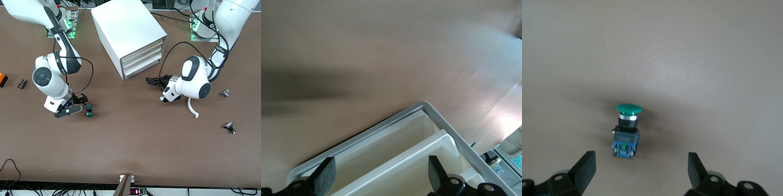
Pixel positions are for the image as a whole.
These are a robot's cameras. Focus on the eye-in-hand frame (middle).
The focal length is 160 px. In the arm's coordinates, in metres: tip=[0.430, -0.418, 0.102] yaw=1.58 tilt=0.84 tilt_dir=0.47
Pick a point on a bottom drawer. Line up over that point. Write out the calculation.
Bottom drawer: at (383, 142)
Spot straight below the gripper: (351, 92)
Offset right in the picture ≈ 0.028 m
Offset up in the picture ≈ -0.109 m
Picture right, in the arm's axes = (cos(yaw), sin(yaw)) = (cos(1.58), sin(1.58)) = (-0.009, 1.000)
Picture up, in the arm's axes = (-sin(yaw), cos(yaw)) = (-1.000, -0.009)
Move = offset right × picture right + offset up × picture up = 0.028 × (-0.009, 1.000) + (-0.109) × (-1.000, -0.009) = (0.109, 0.029) m
New position = tip + move = (0.430, -0.418) + (0.109, 0.029) = (0.539, -0.389) m
Distance to move = √(0.109² + 0.029²) = 0.113 m
Lined up already (within 0.02 m)? 0.113 ≥ 0.02, so no
